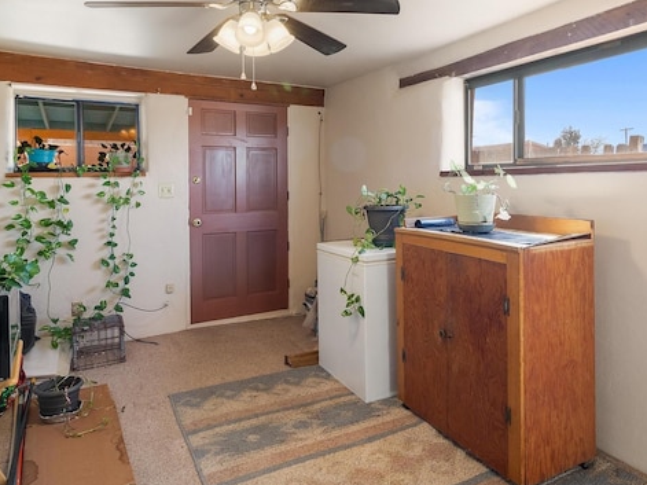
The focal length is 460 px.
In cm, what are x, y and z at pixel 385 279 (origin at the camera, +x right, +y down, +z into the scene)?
(37, 22, 273)

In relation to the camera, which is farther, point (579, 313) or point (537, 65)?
point (537, 65)

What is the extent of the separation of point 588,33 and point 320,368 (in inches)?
99.9

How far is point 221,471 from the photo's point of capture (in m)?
2.14

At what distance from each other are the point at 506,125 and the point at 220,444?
240 cm

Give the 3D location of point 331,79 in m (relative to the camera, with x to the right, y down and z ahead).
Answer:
(0.08, -1.48, 4.05)

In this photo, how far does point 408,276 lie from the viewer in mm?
2531

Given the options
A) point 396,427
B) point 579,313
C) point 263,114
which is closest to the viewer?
point 579,313

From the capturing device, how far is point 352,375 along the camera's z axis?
9.39ft

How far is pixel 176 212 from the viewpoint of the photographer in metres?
4.03

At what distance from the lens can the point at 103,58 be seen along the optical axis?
3.43 m

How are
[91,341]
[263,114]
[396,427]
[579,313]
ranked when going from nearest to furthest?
1. [579,313]
2. [396,427]
3. [91,341]
4. [263,114]

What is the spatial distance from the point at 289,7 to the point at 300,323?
303cm

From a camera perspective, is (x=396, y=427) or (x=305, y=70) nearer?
(x=396, y=427)

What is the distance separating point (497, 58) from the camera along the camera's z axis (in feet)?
8.42

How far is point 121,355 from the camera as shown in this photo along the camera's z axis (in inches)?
139

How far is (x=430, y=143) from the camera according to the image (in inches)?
125

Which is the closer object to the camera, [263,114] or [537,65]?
[537,65]

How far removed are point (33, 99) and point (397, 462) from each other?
3.64 meters

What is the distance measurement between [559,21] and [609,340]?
1.60 m

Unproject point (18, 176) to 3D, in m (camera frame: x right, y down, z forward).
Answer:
(-2.25, -0.50, 3.49)

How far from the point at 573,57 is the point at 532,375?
5.37 ft

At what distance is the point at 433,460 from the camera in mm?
2169
